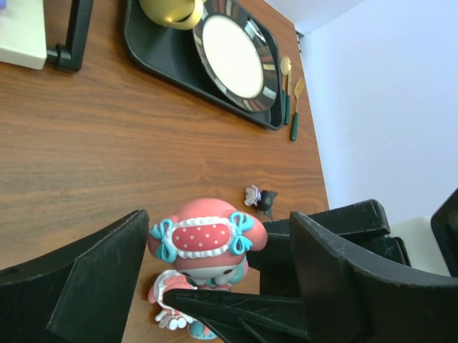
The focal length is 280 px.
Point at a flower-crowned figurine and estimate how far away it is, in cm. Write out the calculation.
Location: (205, 239)
Edge pixels: (184, 274), (229, 204)
Apparent span = sqrt((229 - 184)^2 + (274 - 204)^2) = 83 px
Actual span: about 3.9 cm
Distance from the camera = focal length * actual span / apparent span = 280 * 3.9 / 83 = 13.2 cm
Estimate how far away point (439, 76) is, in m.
0.60
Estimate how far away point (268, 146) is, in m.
0.56
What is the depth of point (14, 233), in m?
0.24
